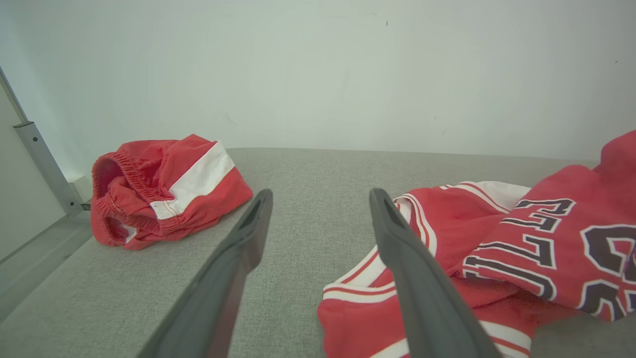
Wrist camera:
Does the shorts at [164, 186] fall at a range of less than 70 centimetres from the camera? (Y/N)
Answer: Y
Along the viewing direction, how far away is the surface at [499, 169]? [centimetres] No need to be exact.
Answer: About 42 centimetres.
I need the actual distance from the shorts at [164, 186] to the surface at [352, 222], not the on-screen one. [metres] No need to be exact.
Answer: Best guess: 0.22 metres.
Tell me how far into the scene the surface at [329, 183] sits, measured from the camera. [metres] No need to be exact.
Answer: The depth is 0.38 metres.
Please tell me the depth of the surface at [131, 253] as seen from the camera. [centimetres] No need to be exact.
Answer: About 27 centimetres from the camera.
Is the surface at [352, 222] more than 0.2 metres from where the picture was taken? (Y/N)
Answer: Y
